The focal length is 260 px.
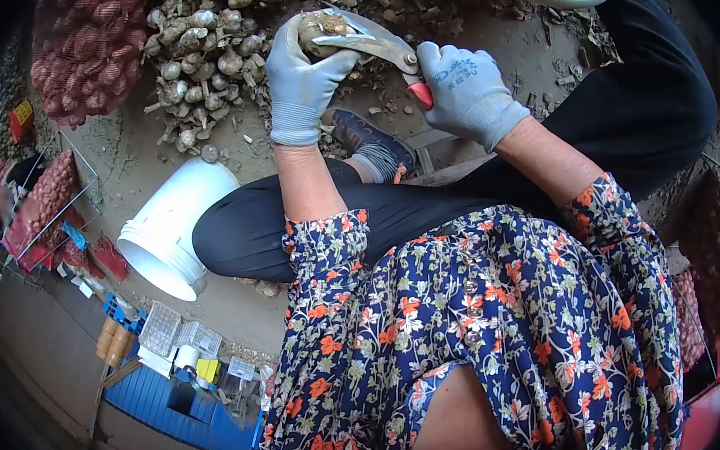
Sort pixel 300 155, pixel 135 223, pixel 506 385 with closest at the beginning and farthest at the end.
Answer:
1. pixel 506 385
2. pixel 300 155
3. pixel 135 223

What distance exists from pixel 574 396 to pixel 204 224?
1.561 feet

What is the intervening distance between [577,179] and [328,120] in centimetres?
50.1

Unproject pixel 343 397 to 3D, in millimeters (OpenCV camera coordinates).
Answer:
(-13, 129, 166)

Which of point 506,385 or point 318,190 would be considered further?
point 318,190

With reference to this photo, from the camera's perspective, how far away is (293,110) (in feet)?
0.78

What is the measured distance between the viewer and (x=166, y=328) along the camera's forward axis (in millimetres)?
2320

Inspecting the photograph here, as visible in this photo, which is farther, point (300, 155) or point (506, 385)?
point (300, 155)

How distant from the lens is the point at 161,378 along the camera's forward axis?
4.54 metres

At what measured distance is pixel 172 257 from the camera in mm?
520

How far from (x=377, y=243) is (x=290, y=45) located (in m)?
0.27

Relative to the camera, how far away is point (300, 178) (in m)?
0.28

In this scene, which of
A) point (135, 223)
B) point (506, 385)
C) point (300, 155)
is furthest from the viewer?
point (135, 223)

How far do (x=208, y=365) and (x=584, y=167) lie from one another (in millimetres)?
6341

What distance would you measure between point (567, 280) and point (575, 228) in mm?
86

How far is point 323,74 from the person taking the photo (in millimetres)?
222

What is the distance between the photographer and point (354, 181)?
0.48m

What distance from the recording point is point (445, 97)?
229mm

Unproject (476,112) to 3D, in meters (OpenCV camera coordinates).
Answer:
(0.113, -0.112, 0.223)

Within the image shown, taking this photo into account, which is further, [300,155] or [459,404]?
[300,155]

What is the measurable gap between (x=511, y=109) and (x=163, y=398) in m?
8.60

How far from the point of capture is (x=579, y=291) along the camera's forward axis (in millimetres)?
155

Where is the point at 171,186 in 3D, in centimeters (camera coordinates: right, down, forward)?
(-54.6, -11.7, 61.3)
